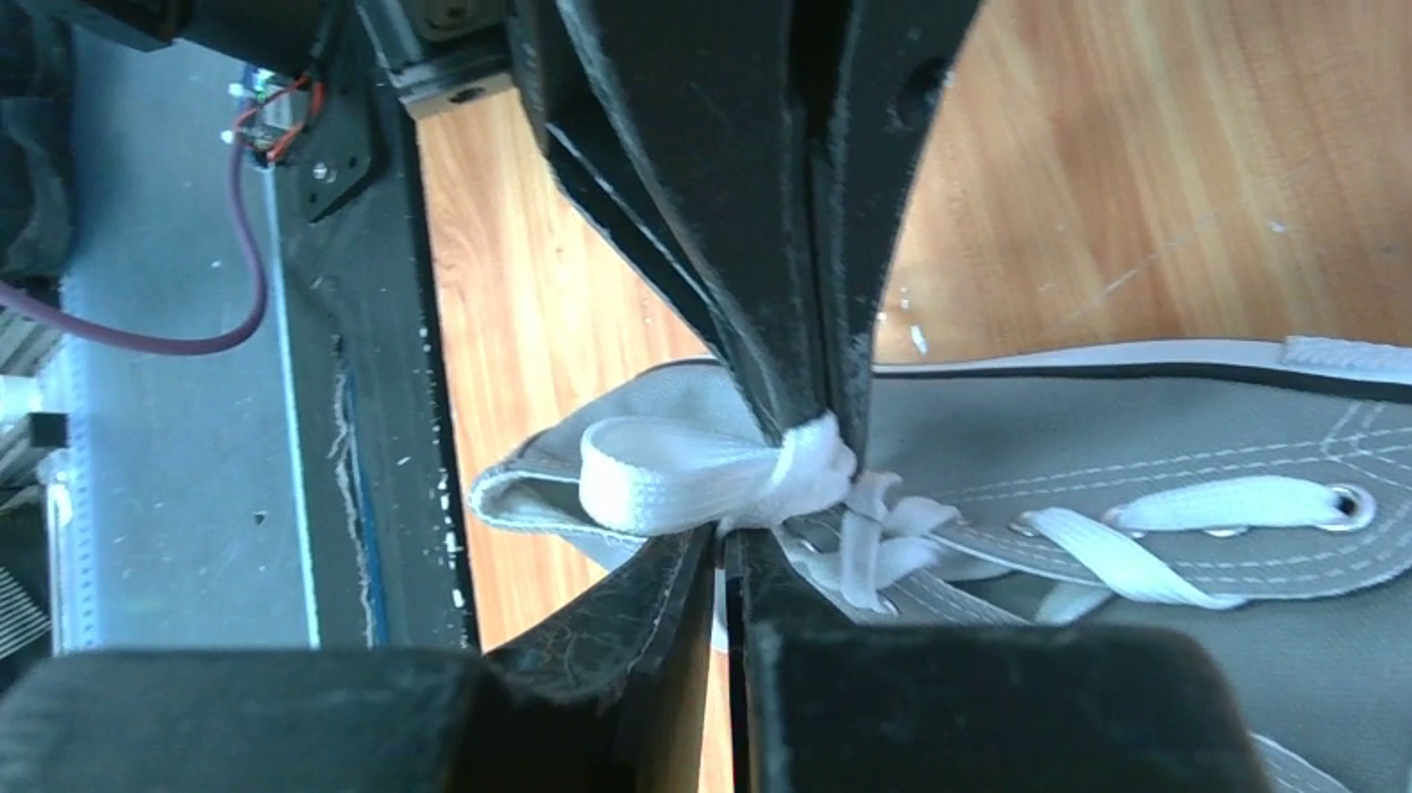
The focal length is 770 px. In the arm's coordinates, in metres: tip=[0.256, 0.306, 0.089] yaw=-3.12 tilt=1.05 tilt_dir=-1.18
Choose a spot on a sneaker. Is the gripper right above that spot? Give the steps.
Sneaker: at (1239, 492)
Going straight down, the gripper lands at: (719, 517)
Error right in the image ≈ 0.086 m
Error up in the image ≈ 0.005 m
Image right, in the arm's axes = (cos(yaw), sin(yaw)) = (cos(-3.12), sin(-3.12)) = (-1.000, -0.022)
Image up, in the arm's axes = (-sin(yaw), cos(yaw)) = (0.022, -1.000)
Move = error right × image right + error up × image up = 0.086 × (-1.000, -0.022) + 0.005 × (0.022, -1.000) = (-0.086, -0.007) m
Goal = tip + move = (0.256, 0.306) + (-0.086, -0.007) = (0.170, 0.299) m
Length of the move = √((-0.086)² + (-0.007)²) = 0.086 m
Lined up (within 0.02 m)? 0.086 ≥ 0.02, so no
